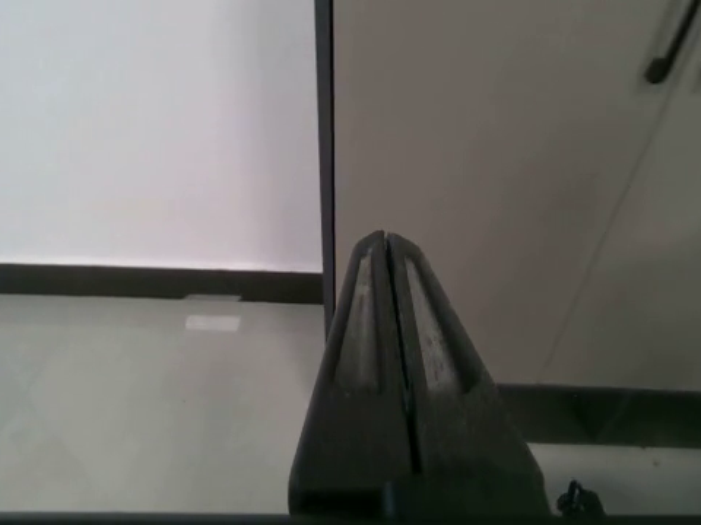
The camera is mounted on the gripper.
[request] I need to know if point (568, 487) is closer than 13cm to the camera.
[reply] nope
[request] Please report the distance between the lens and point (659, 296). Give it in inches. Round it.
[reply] approximately 11in
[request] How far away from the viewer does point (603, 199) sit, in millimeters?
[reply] approximately 247mm
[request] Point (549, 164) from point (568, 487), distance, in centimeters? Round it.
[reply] approximately 24cm
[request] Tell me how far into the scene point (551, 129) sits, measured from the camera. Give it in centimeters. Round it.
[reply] approximately 23cm
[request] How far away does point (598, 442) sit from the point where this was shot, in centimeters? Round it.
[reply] approximately 36cm
